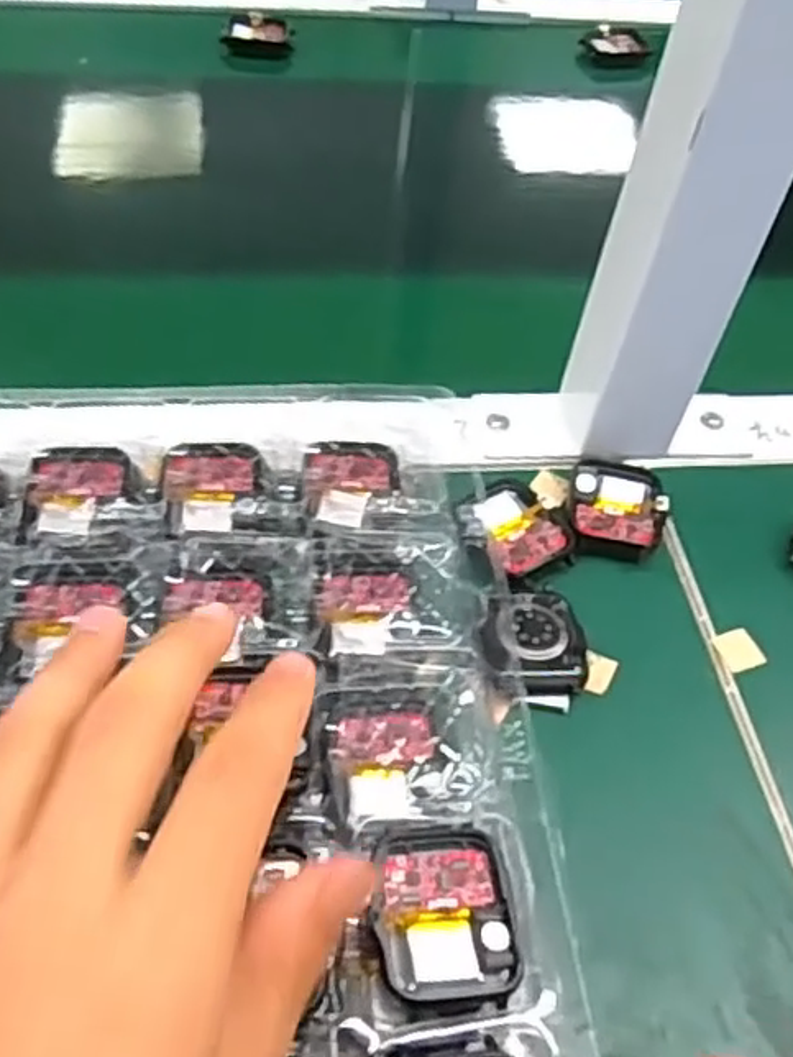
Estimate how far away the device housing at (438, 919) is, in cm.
25.9
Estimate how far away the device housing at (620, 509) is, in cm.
38.9
